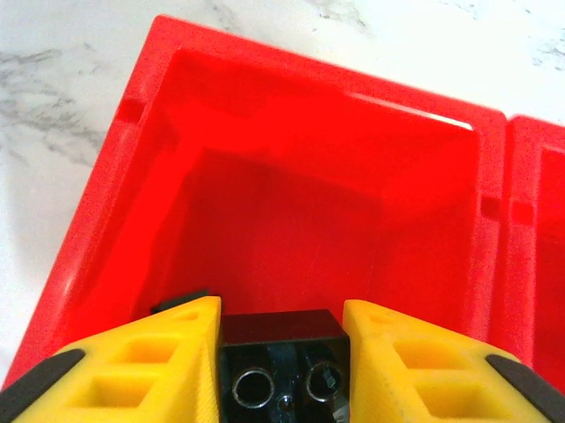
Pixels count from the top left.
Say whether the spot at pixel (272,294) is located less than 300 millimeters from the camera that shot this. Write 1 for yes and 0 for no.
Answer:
1
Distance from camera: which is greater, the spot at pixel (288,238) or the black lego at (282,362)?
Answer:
the spot at pixel (288,238)
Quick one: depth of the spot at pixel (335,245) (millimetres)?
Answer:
approx. 176 millimeters
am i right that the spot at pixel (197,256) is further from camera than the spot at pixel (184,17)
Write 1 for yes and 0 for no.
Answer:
0
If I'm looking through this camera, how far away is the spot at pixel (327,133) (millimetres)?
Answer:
approx. 133 millimeters
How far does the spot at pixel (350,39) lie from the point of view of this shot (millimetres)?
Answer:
approx. 209 millimeters
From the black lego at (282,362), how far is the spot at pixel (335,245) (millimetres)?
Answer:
approx. 101 millimeters
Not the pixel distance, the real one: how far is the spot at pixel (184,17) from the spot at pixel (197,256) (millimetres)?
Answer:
approx. 141 millimeters
